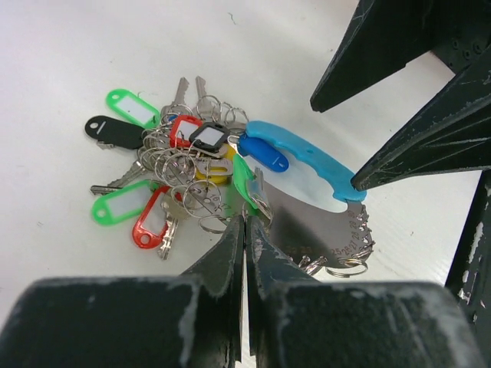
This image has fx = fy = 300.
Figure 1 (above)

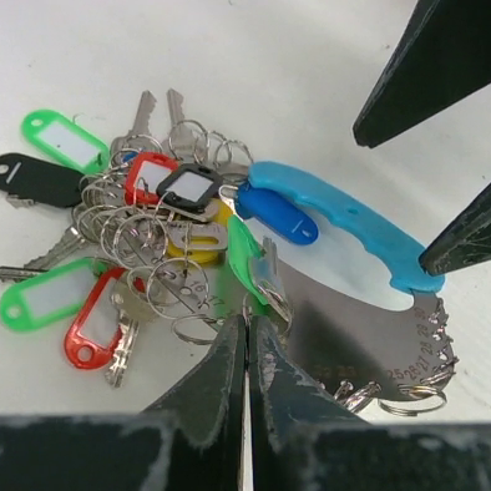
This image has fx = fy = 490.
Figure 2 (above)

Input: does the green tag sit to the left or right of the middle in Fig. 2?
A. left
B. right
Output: A
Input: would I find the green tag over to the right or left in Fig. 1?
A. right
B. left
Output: B
